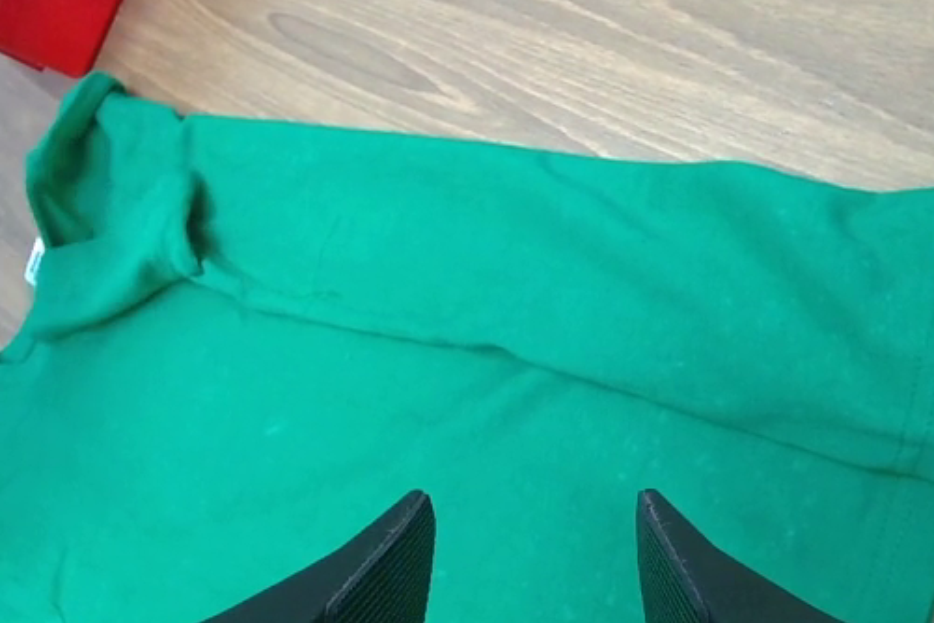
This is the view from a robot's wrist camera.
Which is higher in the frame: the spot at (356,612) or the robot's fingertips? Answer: The robot's fingertips.
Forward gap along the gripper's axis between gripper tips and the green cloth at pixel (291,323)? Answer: About 0.200 m.
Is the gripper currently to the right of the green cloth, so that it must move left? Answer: Yes.
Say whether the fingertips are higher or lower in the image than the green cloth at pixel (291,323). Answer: Lower.
